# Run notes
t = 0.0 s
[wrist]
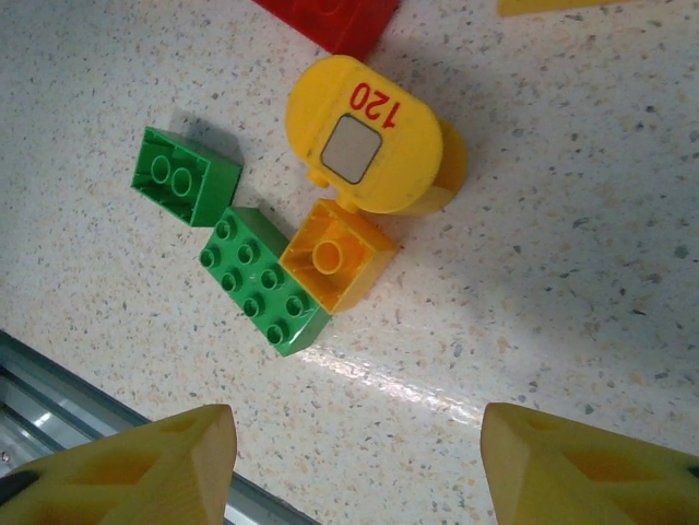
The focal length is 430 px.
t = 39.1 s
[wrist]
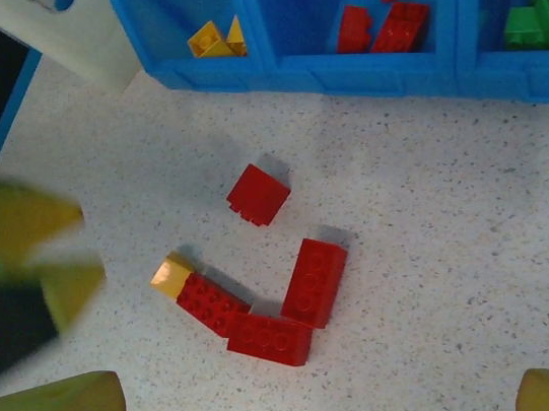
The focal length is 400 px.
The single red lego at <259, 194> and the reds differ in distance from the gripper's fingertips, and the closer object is the reds.
